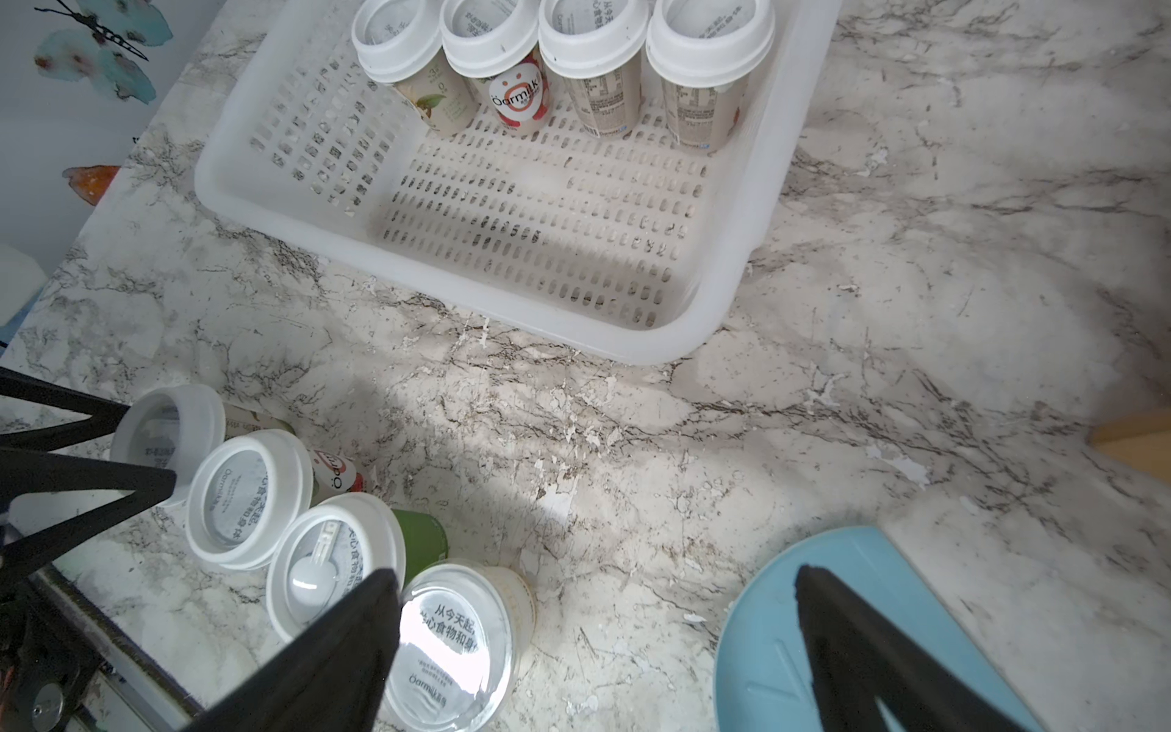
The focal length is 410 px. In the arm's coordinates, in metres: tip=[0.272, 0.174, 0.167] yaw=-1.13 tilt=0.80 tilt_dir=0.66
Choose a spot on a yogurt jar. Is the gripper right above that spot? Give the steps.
Yogurt jar: pixel (180, 420)
Where the gripper would land: (649, 541)
Offset right in the image ≈ -0.274 m
Offset up in the image ≈ 0.061 m
Image right, in the arm's axes = (cos(yaw), sin(yaw)) = (cos(-1.13), sin(-1.13)) = (0.427, -0.904)
Image up, in the arm's axes = (-sin(yaw), cos(yaw)) = (0.904, 0.427)
Move = offset right * image right + offset up * image up = -0.274 * (0.427, -0.904) + 0.061 * (0.904, 0.427) = (-0.062, 0.274) m
New position = tip + move = (0.272, 0.174) + (-0.062, 0.274) = (0.210, 0.448) m
Length of the move = sqrt((-0.062)^2 + 0.274^2) = 0.281 m
Lined up (within 0.02 m)? 0.281 >= 0.02, so no
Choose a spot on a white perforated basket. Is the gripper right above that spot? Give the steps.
White perforated basket: pixel (595, 240)
Where the gripper would land: (649, 541)
Offset right in the image ≈ -0.033 m
Offset up in the image ≈ 0.192 m
Image right, in the arm's axes = (cos(yaw), sin(yaw)) = (cos(-1.13), sin(-1.13)) = (0.427, -0.904)
Image up, in the arm's axes = (-sin(yaw), cos(yaw)) = (0.904, 0.427)
Move = offset right * image right + offset up * image up = -0.033 * (0.427, -0.904) + 0.192 * (0.904, 0.427) = (0.159, 0.112) m
New position = tip + move = (0.272, 0.174) + (0.159, 0.112) = (0.431, 0.286) m
Length of the move = sqrt(0.159^2 + 0.112^2) = 0.194 m
Lined up (within 0.02 m)? 0.194 >= 0.02, so no
